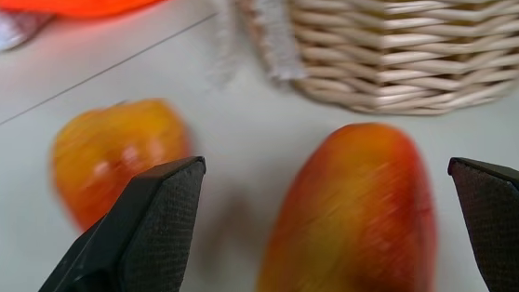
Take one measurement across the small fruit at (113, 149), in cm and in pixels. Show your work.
True size ≈ 5.5 cm
Edge pixels: (57, 190), (171, 107)
Size in pixels = sqrt((171 - 57)^2 + (190 - 107)^2) = 141 px
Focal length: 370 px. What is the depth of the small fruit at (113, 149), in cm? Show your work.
Distance from the camera = focal length * true size / size in pixels = 370 * 5.5 / 141 = 14.4 cm
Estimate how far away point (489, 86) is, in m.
0.19
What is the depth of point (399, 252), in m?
0.10
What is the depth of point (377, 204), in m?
0.11
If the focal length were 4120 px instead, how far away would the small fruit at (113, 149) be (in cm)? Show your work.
Distance from the camera = focal length * true size / size in pixels = 4120 * 5.5 / 141 = 160.7 cm
